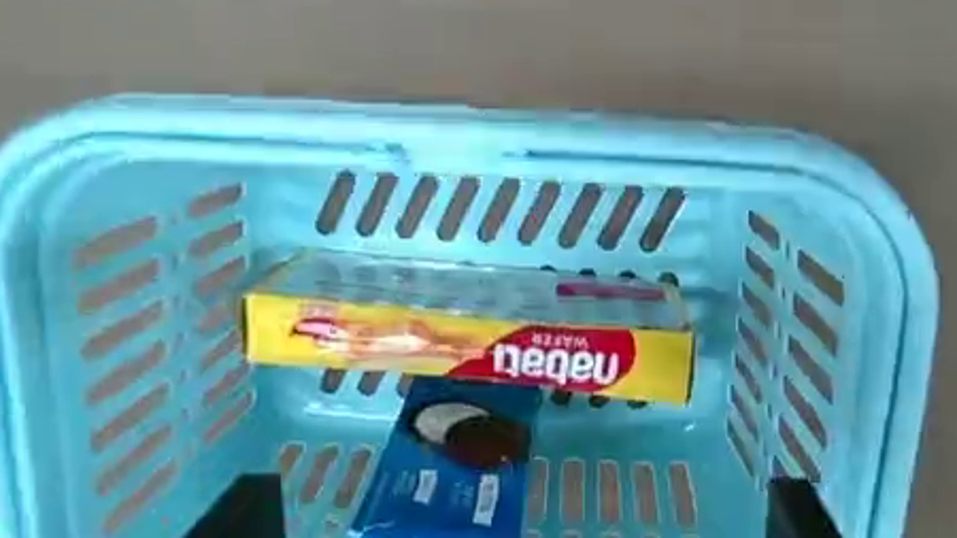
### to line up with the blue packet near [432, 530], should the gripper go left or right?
left

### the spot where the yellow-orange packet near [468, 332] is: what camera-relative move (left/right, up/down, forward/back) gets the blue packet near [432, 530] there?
right: 0.6 cm, up: 6.4 cm, forward: 5.8 cm

